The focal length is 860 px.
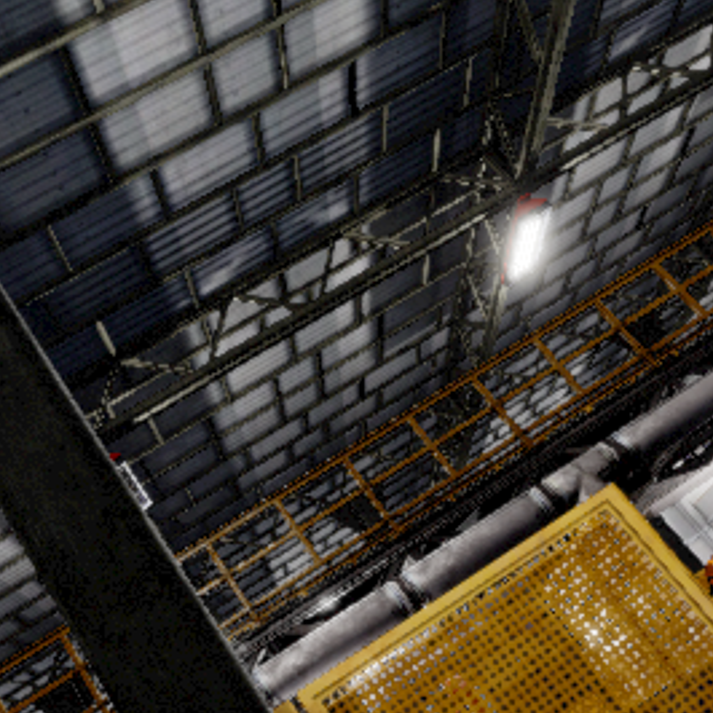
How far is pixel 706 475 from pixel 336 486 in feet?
31.3

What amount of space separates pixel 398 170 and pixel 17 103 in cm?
611

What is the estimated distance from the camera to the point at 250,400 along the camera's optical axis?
16084 mm

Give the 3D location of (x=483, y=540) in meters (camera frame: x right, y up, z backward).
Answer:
(1.43, -2.10, -9.45)

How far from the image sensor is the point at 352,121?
1235cm

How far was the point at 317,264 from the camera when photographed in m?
14.3

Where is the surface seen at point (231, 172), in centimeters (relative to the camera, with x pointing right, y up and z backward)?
(-161, 220, -1173)

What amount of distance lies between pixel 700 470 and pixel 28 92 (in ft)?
38.3

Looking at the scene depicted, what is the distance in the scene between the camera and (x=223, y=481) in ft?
58.3

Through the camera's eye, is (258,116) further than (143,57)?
Yes

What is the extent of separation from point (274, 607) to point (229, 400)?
3888mm

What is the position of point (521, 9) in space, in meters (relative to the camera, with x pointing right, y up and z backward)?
(2.09, 4.24, -12.30)

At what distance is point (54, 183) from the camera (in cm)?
1014

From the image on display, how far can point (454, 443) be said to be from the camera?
24421 millimetres

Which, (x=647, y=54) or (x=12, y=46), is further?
(x=647, y=54)

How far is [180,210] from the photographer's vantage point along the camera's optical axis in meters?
11.6

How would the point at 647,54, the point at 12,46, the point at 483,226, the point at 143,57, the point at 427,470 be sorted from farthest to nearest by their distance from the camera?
the point at 427,470 → the point at 483,226 → the point at 647,54 → the point at 143,57 → the point at 12,46

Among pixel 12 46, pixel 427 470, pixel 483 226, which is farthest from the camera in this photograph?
pixel 427 470

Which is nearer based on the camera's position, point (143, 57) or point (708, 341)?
point (143, 57)

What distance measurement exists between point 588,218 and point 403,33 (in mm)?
8365

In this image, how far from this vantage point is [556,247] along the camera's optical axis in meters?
19.2

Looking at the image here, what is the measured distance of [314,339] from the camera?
15.9 meters

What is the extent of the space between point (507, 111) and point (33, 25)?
7.84 meters
